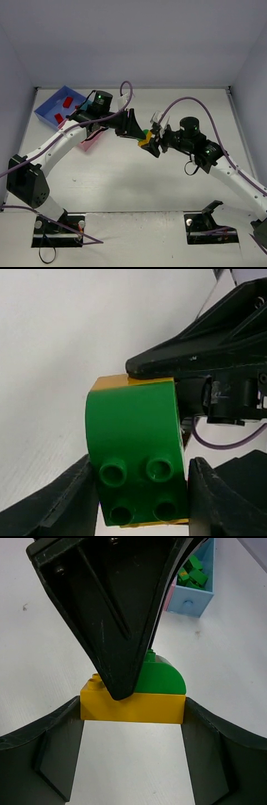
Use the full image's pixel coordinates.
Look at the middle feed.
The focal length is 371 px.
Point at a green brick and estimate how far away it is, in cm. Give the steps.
Pixel: (136, 440)
Endpoints: (127, 378), (142, 525)
Size in pixels = √((142 − 127)² + (525 − 378)²) = 148 px
True size ≈ 5.6 cm
Distance = focal length × true size / size in pixels = 371 × 5.6 / 148 = 14.0 cm
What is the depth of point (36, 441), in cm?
38.5
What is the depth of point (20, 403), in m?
0.367
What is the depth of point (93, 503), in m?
0.128
